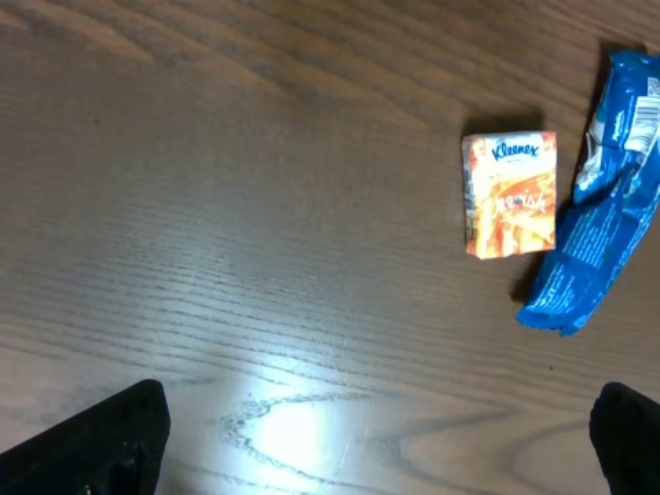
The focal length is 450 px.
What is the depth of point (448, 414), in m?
0.327
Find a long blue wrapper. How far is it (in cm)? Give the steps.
Pixel: (631, 132)
Endpoints: (575, 182), (654, 210)
Span in the image = sqrt((654 - 575)^2 + (210 - 182)^2) = 84 px
Actual span: about 5.1 cm
Depth = focal length * actual span / span in the image = 450 * 5.1 / 84 = 27.3 cm
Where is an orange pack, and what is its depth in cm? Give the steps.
Pixel: (509, 160)
Endpoints: (508, 134), (513, 253)
Span in the image = sqrt((513 - 508)^2 + (253 - 134)^2) = 119 px
Actual span: about 7.2 cm
Depth = focal length * actual span / span in the image = 450 * 7.2 / 119 = 27.2 cm
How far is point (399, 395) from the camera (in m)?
0.316
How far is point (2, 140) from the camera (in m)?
0.236
